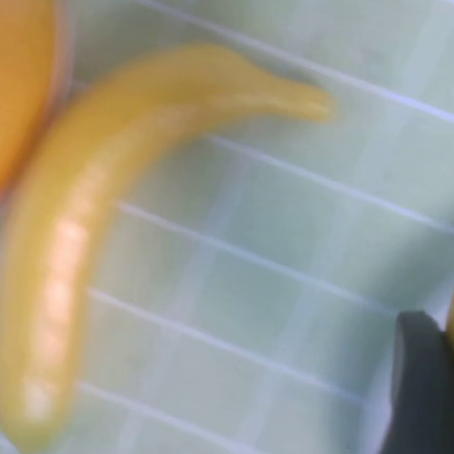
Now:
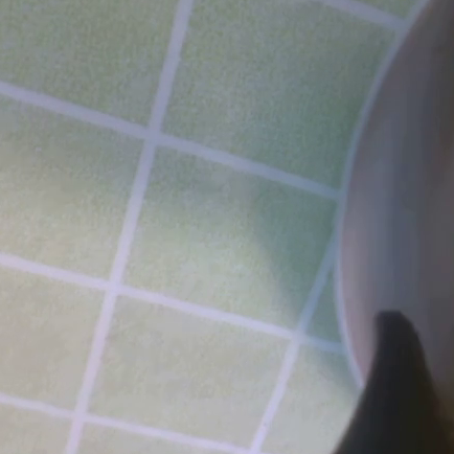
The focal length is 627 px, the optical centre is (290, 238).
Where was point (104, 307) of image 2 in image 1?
out of view
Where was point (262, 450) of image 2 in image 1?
out of view
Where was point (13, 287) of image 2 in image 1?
[198, 443]
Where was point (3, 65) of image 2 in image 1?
[213, 323]
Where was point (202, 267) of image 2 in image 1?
[305, 442]
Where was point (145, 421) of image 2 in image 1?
out of view
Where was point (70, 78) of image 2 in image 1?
[245, 331]
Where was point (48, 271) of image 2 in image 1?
[218, 435]
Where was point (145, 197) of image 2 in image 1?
[277, 397]
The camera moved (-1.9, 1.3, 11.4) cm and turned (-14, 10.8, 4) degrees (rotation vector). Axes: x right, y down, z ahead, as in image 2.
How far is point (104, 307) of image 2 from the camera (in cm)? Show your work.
Same point in image 1: out of view, so can't triangulate
Depth by eye ≈ 15.8 cm
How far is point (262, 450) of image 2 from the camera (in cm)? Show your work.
Same point in image 1: out of view, so can't triangulate
Depth by eye ≈ 17.7 cm
